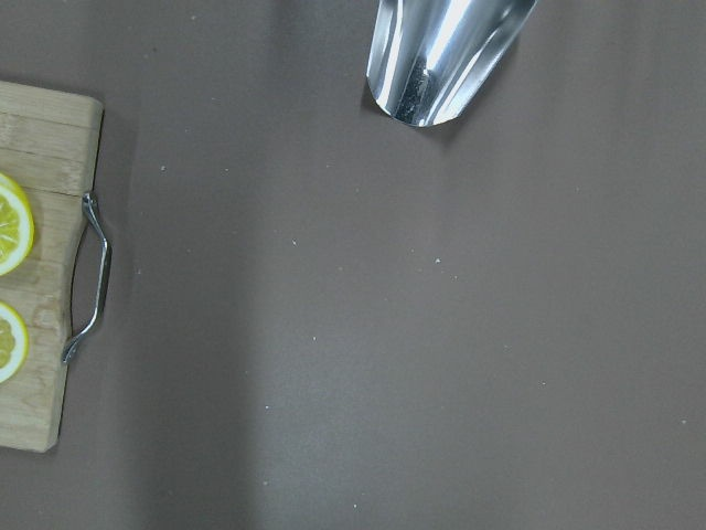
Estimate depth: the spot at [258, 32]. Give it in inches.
Roughly 13.7 inches.

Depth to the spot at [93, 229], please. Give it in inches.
Roughly 13.7 inches.

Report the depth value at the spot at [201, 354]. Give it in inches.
Roughly 14.2 inches.

